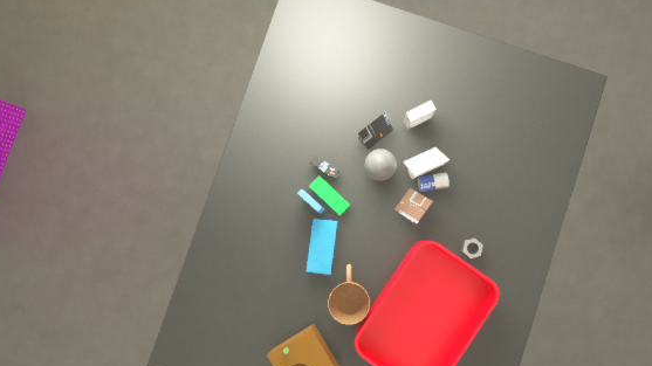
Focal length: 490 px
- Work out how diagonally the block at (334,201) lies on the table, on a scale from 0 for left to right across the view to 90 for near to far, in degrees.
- about 44 degrees
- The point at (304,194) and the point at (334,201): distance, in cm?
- about 8.5 centimetres
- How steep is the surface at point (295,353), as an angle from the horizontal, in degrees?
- about 1 degree
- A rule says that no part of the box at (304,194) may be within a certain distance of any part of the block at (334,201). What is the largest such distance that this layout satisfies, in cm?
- about 1.4 centimetres
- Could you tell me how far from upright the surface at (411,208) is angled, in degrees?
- about 48 degrees
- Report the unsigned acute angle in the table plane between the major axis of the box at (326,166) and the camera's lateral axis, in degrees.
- about 34 degrees
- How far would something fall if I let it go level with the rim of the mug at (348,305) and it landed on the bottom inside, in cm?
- about 7.1 centimetres
